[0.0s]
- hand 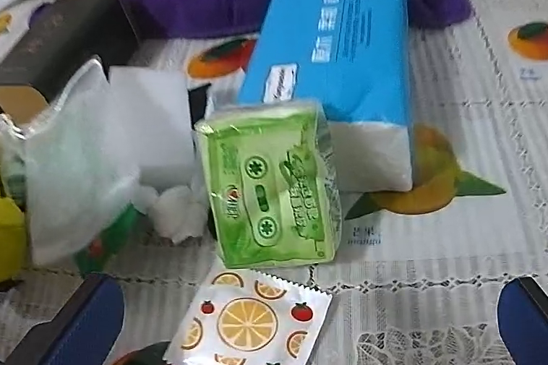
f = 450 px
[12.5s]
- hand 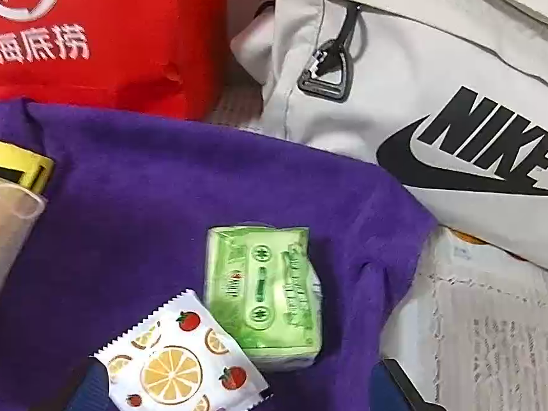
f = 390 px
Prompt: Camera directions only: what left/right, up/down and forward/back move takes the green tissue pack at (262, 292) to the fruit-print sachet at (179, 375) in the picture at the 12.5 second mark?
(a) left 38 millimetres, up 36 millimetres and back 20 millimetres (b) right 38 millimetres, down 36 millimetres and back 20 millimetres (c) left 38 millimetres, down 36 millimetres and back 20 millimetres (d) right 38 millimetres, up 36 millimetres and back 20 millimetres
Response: c

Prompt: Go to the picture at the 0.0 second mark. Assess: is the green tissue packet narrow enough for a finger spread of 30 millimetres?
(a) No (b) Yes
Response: a

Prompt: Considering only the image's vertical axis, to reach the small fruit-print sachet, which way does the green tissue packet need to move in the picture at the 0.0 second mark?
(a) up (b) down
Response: b

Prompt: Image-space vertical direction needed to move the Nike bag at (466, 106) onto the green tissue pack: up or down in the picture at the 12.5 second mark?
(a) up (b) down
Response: b

